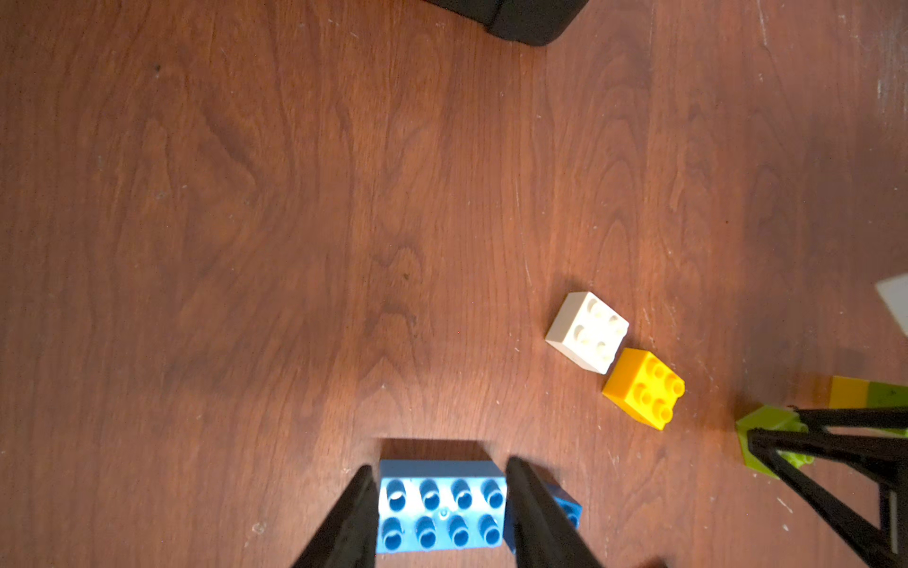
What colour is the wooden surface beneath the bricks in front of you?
The wooden surface is reddish-brown.

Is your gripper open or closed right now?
Your gripper is open.

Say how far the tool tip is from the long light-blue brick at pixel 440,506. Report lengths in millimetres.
70 mm

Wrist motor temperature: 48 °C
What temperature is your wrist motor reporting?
Your wrist motor is reporting 48 °C.

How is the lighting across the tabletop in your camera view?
Bright but uneven

